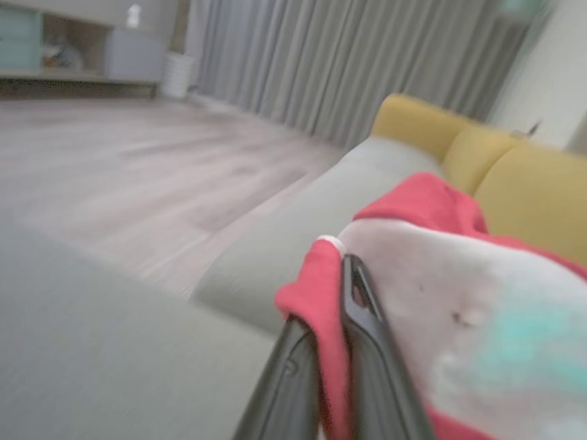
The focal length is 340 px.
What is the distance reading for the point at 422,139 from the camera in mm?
2499

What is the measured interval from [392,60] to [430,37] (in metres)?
0.388

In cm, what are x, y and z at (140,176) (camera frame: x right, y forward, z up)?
(-66.9, 157.7, 18.9)

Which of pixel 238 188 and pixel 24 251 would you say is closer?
pixel 24 251

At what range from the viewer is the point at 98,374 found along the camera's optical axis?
0.943ft

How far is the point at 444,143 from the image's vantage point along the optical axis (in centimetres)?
242.5

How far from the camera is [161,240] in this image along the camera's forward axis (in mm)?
1170

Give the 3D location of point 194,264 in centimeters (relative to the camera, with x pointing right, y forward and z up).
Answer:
(-30.9, 109.1, -14.3)

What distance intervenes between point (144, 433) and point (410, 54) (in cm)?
357.2

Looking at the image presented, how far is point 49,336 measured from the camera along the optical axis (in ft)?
1.020

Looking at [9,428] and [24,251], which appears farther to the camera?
[24,251]

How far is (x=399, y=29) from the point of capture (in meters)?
3.105

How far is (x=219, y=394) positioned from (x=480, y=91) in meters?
3.555

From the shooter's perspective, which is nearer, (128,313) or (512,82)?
(128,313)

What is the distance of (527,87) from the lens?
2219 mm

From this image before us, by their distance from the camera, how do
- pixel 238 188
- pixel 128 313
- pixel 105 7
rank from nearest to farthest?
pixel 128 313
pixel 238 188
pixel 105 7

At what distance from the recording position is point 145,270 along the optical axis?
1.006m

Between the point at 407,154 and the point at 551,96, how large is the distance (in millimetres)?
838

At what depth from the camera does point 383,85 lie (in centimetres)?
329.0

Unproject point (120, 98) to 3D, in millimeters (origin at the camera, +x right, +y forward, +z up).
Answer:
(-1270, 2674, 890)

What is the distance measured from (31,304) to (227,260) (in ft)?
0.879

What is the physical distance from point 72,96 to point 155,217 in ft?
5.454

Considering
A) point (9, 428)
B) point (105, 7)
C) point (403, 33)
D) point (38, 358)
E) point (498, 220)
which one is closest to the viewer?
point (9, 428)
